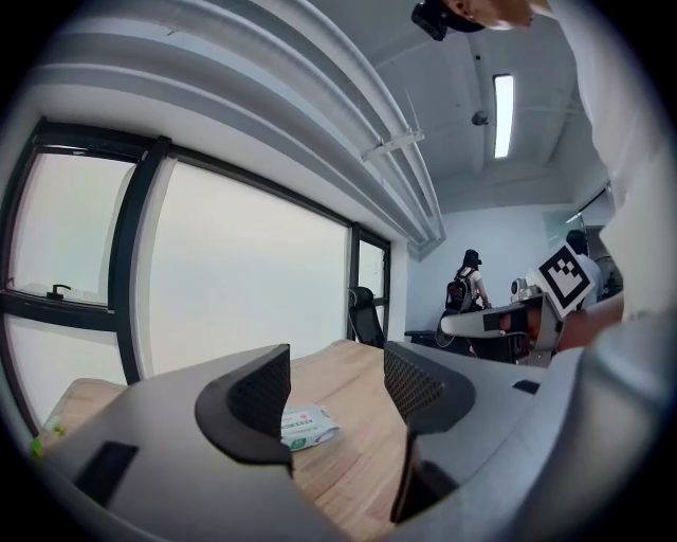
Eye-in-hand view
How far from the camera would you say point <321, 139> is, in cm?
85.2 cm

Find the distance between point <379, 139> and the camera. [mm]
830 mm

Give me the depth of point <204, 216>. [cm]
70.6 cm

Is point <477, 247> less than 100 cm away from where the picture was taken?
no

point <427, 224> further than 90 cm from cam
yes

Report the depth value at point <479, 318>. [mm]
143 mm

